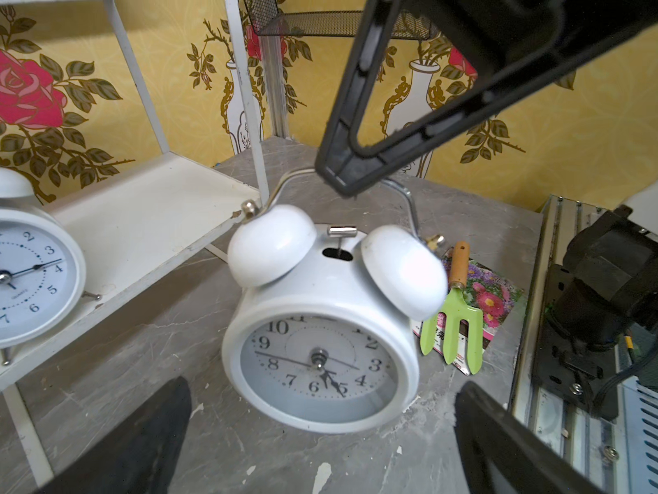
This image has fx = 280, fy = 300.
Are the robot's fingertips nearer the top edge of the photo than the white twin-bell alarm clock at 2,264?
nope

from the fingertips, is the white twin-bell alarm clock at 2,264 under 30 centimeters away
yep

